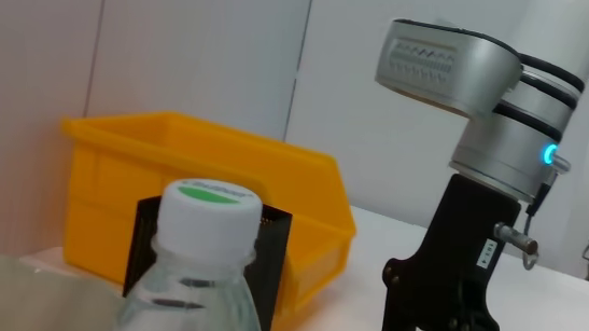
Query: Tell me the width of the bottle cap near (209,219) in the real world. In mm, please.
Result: 32 millimetres
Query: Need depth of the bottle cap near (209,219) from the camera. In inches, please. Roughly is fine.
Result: 8 inches
